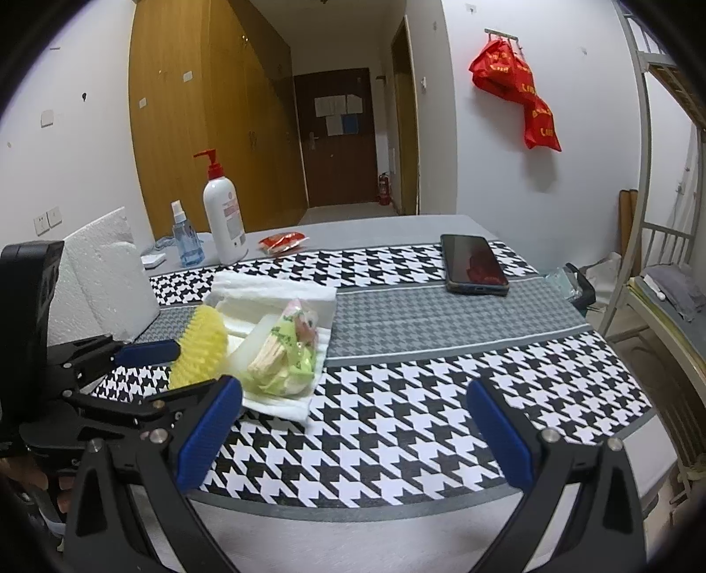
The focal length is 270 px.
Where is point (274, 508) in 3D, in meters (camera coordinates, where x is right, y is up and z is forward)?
(-0.046, -0.123, 0.119)

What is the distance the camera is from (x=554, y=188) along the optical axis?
1120 millimetres

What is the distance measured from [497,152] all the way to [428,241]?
1.08 metres

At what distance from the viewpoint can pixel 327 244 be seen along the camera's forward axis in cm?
44.4

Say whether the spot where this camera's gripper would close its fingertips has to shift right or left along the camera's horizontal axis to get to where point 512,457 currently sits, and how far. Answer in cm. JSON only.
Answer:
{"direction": "right", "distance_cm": 4.9}

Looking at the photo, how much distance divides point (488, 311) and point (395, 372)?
0.420ft

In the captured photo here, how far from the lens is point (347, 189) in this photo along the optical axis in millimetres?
3689

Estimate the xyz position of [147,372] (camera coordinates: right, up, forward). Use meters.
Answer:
(-0.218, -0.077, 0.218)

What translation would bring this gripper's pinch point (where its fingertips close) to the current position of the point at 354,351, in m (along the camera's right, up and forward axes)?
(0.000, -0.008, 0.102)

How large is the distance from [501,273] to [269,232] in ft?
1.47

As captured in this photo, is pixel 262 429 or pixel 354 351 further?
pixel 354 351

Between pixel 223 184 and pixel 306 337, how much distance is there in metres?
0.32

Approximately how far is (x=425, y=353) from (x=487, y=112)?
4.373 ft

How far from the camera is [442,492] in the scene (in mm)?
121

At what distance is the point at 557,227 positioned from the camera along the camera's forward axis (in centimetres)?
124.4

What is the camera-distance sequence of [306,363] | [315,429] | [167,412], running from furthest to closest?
[306,363], [315,429], [167,412]

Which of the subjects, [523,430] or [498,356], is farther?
[498,356]

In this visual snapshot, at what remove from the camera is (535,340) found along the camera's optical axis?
0.695ft

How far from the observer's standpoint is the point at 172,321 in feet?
0.97

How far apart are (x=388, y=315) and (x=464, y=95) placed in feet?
4.17

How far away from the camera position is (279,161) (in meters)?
2.42

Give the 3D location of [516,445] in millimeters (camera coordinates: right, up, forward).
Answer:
(51, -45, 64)

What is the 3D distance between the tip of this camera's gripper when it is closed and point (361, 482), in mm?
72

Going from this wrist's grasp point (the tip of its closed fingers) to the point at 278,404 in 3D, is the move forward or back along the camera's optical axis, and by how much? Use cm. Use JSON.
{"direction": "forward", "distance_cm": 4.1}

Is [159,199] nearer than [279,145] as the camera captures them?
Yes

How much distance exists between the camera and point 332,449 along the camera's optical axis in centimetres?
15.5

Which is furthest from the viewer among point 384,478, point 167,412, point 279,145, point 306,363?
point 279,145
